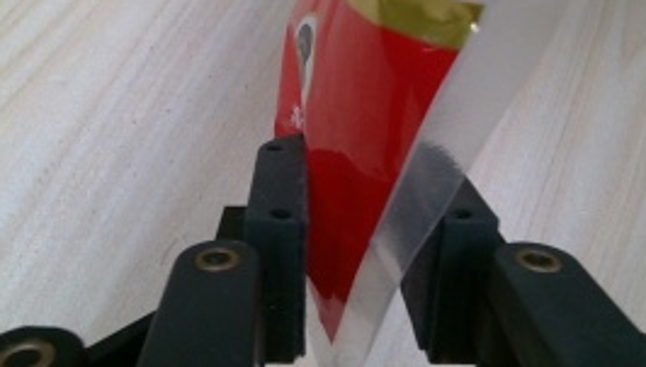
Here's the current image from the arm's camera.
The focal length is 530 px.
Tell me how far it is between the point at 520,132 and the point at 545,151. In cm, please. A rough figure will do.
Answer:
roughly 1 centimetre
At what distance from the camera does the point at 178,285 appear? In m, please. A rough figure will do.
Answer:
roughly 0.07 metres
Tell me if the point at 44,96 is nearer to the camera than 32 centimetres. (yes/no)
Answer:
yes
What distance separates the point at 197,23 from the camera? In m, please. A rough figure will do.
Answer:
roughly 0.19 metres
